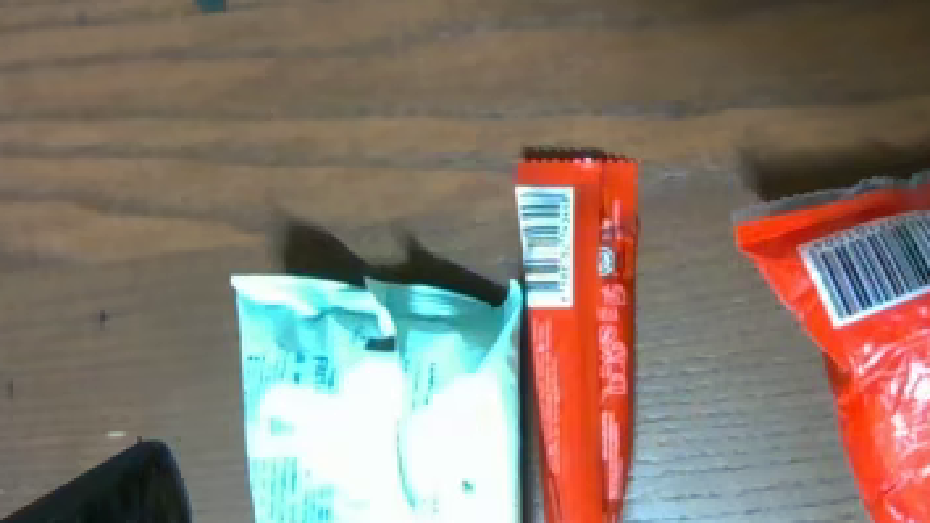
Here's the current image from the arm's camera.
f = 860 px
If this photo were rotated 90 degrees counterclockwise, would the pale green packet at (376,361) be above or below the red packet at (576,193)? below
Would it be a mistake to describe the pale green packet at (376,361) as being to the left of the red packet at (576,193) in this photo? no
